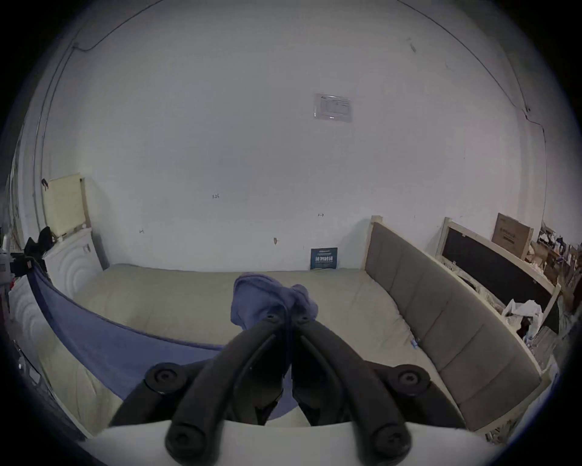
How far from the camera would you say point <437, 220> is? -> 107.1 centimeters.
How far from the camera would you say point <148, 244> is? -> 96.9 centimeters.
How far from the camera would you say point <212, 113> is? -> 74.6 centimeters.
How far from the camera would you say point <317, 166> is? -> 89.9 centimeters.
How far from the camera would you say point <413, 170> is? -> 92.9 centimeters.
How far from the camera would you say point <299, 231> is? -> 102.2 centimeters.
